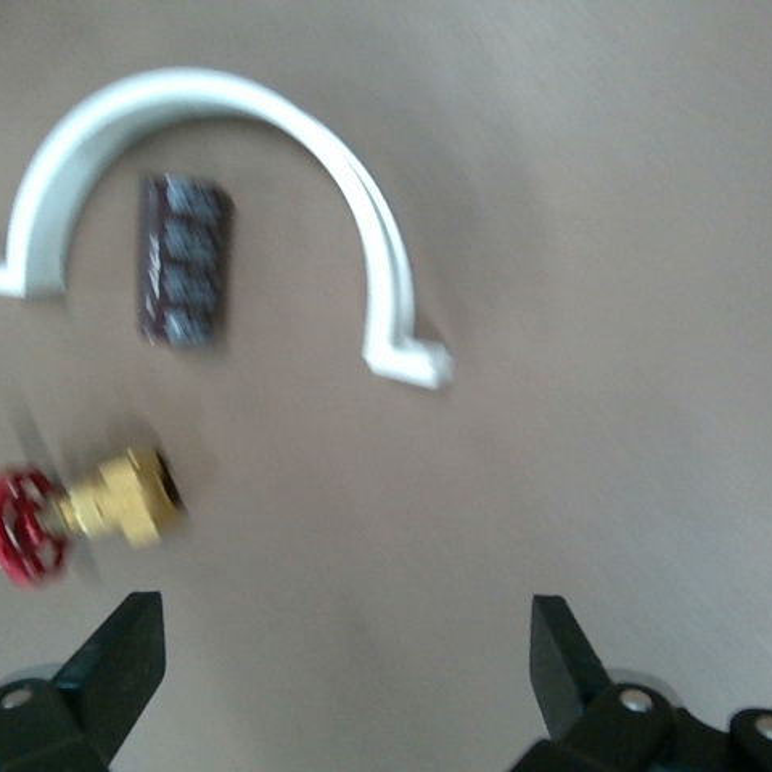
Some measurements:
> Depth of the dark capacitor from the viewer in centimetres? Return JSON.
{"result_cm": 23.2}
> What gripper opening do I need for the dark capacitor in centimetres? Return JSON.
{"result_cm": 3.4}
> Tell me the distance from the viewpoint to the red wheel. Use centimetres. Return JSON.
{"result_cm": 26.8}
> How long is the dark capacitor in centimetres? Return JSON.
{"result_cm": 6.2}
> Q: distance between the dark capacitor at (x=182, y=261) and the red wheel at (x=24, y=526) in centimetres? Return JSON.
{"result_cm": 13.9}
